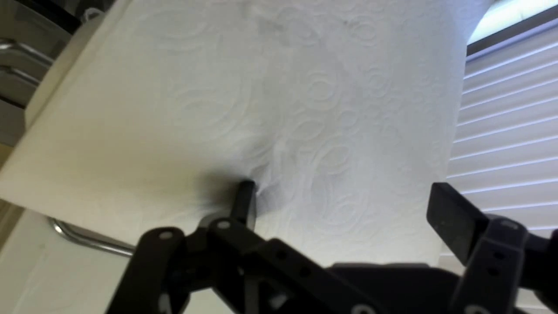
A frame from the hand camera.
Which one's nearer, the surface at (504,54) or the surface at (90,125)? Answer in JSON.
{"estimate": "surface at (90,125)"}

